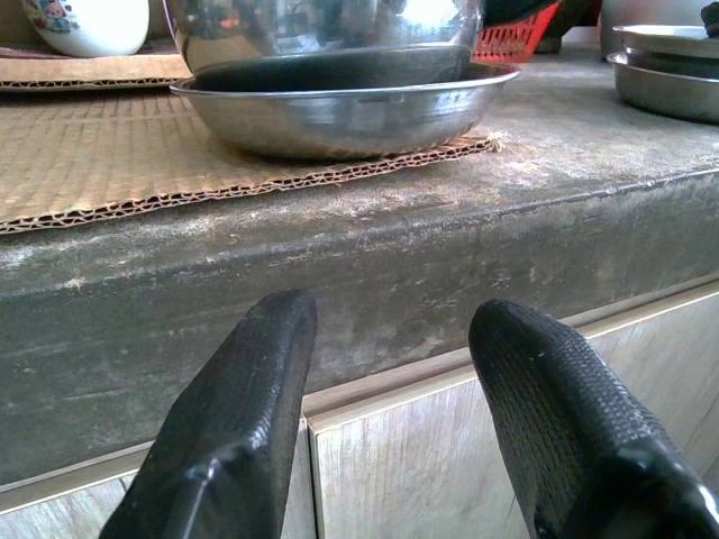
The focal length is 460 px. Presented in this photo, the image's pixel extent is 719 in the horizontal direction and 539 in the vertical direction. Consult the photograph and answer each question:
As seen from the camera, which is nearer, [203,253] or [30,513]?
[203,253]

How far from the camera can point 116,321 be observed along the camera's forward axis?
5.90 inches

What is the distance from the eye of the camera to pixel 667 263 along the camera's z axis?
10.19 inches

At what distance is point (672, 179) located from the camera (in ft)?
0.749

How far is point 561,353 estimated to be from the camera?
0.071 meters

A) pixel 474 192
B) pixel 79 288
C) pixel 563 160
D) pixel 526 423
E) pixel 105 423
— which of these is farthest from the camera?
pixel 563 160

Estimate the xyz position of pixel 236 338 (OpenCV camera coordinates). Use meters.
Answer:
(-0.022, 0.012, 0.078)

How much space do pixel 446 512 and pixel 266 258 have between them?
0.840 ft

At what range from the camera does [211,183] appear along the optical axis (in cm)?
18.0

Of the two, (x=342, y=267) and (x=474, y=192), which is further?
(x=474, y=192)

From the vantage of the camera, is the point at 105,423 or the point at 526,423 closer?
the point at 526,423

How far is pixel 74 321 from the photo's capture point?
14.5cm

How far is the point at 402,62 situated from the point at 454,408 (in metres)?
0.176

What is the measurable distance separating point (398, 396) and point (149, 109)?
0.239 metres

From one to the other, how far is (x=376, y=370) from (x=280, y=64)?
0.446ft

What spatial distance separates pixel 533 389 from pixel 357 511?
24.1 cm

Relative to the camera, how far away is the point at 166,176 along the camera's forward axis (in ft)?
0.625

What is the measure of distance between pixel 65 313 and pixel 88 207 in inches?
1.48

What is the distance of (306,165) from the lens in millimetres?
193

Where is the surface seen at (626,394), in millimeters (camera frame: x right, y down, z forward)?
(36, 17, 64)

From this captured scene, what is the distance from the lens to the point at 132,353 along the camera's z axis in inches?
6.23

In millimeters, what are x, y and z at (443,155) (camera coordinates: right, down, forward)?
(35, -51, 204)

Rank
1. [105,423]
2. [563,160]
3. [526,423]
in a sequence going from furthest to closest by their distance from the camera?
[563,160], [105,423], [526,423]
